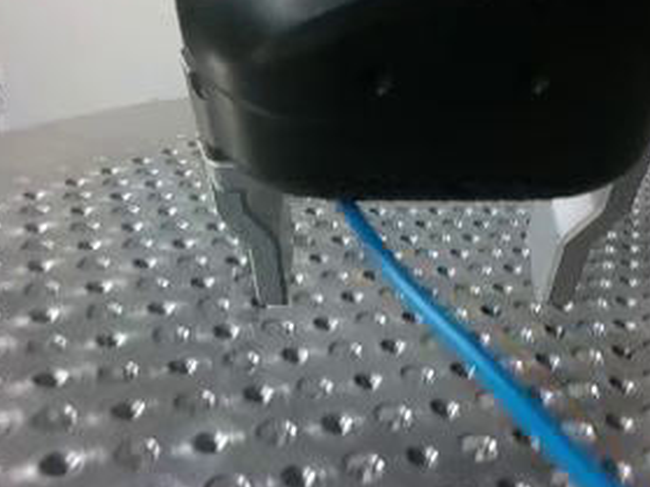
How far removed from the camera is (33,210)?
0.243 metres

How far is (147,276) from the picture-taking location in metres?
0.209

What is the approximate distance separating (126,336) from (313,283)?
0.063m

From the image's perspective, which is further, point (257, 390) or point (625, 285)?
point (625, 285)

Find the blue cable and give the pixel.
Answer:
[467, 353]

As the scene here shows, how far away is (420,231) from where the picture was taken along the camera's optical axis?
0.900ft

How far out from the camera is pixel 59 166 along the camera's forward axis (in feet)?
0.934

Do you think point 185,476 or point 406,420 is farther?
point 406,420

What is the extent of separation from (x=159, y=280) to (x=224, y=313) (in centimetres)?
2.5

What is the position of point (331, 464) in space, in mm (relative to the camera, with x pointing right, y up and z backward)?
(1, -45, -145)

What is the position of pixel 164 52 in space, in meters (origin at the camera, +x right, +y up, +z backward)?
(-0.296, 0.353, -1.333)

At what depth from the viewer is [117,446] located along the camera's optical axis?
0.142 m

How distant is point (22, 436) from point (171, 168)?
17.4cm

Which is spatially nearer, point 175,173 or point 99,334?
point 99,334

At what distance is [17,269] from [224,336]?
0.210 feet

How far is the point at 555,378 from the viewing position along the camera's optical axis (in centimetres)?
18.7

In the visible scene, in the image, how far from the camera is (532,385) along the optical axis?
0.182 metres

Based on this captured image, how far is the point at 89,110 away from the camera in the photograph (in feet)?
4.744
